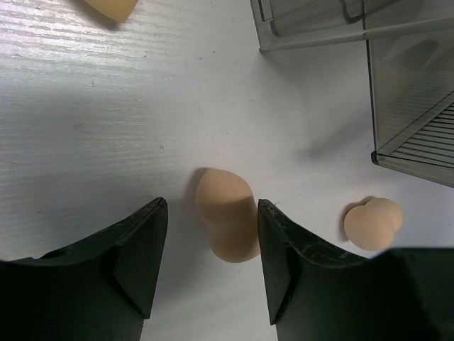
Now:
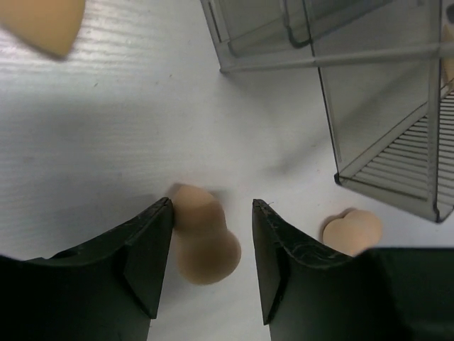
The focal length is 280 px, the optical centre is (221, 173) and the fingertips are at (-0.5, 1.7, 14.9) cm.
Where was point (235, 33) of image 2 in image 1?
[279, 11]
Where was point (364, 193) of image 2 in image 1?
[401, 171]
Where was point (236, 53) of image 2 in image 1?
[278, 32]
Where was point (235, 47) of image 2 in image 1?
[277, 26]
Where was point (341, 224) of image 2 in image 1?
[363, 210]
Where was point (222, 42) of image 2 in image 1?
[265, 21]
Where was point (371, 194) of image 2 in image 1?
[409, 171]
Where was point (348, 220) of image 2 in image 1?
[370, 207]
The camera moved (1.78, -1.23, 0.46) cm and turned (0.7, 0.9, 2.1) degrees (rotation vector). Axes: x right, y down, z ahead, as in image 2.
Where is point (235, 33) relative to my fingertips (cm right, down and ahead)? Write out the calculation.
In image 1: (279, 11)
Lens distortion: small
With the camera's turn undone = (279, 11) rotated by (-0.7, -0.9, -2.1) degrees = (268, 14)
Disparity in x = 268 - 235 = 33 px
Pixels from centre = 268 - 221 = 47 px
Depth = (focal length * move right - pixels from centre * move ahead) / disparity = (280 * 1.78 - 47 * 0.46) / 33 = (498.4 - 21.62) / 33 = 476.78 / 33 = 14.4 cm
Right of the camera = (x - centre x) * depth / focal length = (235 - 221) * 14.4 / 280 = 0.7 cm
Down from the camera = (y - centre y) * depth / focal length = (33 - 173) * 14.4 / 280 = -7.2 cm
From the fingertips = (right, down, depth) - fingertips = (0.7, -7.2, 14.4) - (-0.5, 1.7, 14.9) = (1.2, -8.9, -0.5) cm
Between the fingers? no
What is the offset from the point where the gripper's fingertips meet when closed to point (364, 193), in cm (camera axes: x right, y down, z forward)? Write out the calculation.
In image 1: (401, 171)
Lens distortion: small
With the camera's turn undone = (401, 171) rotated by (-0.7, -0.9, -2.1) degrees = (395, 168)
Disparity in x = 395 - 364 = 31 px
Pixels from centre = 395 - 221 = 174 px
Depth = (focal length * move right - pixels from centre * move ahead) / disparity = (280 * 1.78 - 174 * 0.46) / 31 = (498.4 - 80.04) / 31 = 418.36 / 31 = 13.5 cm
Right of the camera = (x - centre x) * depth / focal length = (364 - 221) * 13.5 / 280 = 6.9 cm
Down from the camera = (y - centre y) * depth / focal length = (193 - 173) * 13.5 / 280 = 1.0 cm
From the fingertips = (right, down, depth) - fingertips = (6.9, 1.0, 13.5) - (-0.5, 1.7, 14.9) = (7.4, -0.7, -1.4) cm
Between the fingers? no
